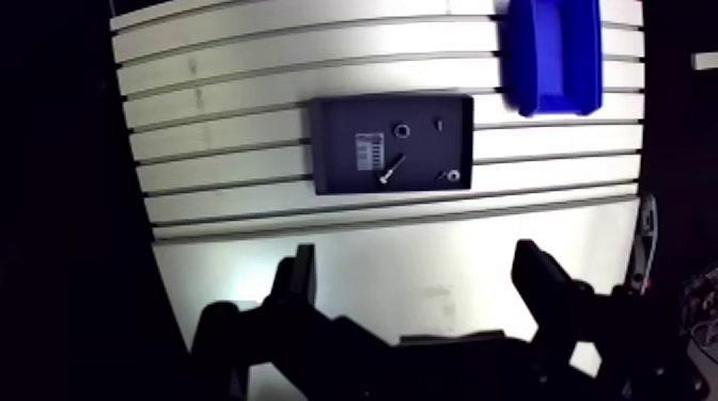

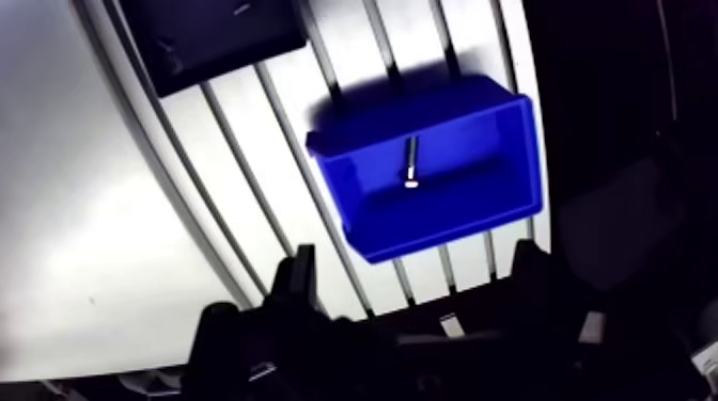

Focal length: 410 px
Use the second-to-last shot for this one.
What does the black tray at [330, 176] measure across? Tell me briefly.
Best guess: 0.131 m.
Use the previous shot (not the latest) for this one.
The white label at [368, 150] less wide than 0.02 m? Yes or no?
no
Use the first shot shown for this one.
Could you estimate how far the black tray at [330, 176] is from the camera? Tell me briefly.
Estimated at 0.554 m.
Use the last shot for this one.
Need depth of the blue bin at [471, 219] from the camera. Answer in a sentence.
It's roughly 0.323 m from the lens.
